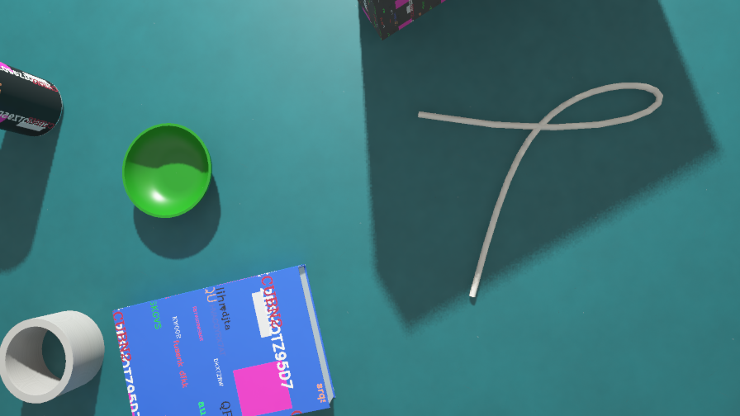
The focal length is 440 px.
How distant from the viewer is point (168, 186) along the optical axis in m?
0.530

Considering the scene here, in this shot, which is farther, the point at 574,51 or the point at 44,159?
the point at 44,159

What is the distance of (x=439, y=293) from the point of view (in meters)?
0.488

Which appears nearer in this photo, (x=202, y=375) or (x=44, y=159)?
(x=202, y=375)

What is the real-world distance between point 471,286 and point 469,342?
0.200ft

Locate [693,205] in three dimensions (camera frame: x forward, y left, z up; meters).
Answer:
(0.459, -0.336, 0.002)

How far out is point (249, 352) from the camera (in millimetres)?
481

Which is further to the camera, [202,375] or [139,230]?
[139,230]

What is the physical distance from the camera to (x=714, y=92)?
461 millimetres

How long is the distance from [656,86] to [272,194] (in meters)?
0.436

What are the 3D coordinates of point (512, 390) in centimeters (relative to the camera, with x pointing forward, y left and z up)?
(47.3, -15.3, -19.6)

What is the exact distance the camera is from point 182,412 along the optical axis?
0.488 metres

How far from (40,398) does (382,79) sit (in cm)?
52.5

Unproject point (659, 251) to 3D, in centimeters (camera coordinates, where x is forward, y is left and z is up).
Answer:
(46.1, -30.3, -4.5)

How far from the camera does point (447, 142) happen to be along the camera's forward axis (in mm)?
494

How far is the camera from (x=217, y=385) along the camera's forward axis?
48.4 cm

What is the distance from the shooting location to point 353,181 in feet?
1.660

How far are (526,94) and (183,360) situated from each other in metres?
0.480

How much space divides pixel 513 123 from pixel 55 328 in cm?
55.5

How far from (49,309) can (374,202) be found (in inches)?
16.77

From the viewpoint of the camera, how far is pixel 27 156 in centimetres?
56.1
